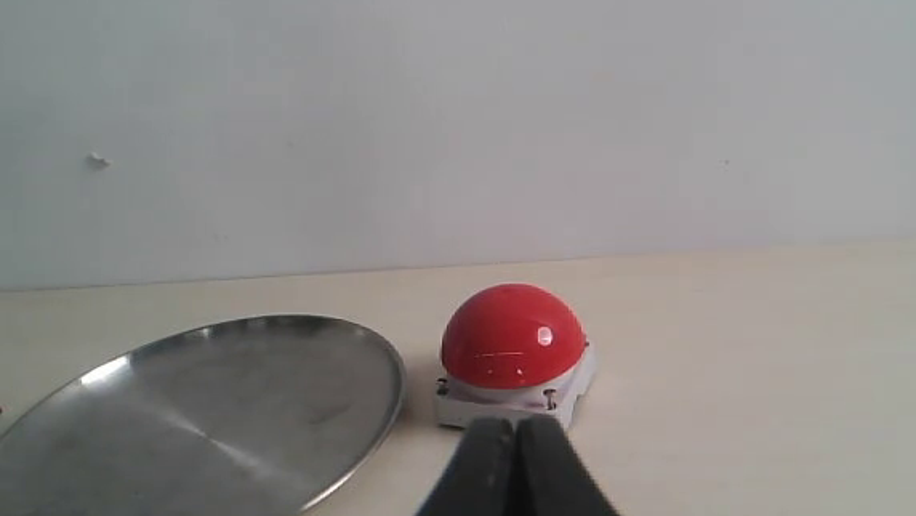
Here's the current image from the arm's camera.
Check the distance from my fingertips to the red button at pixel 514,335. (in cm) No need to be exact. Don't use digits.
thirty-five centimetres
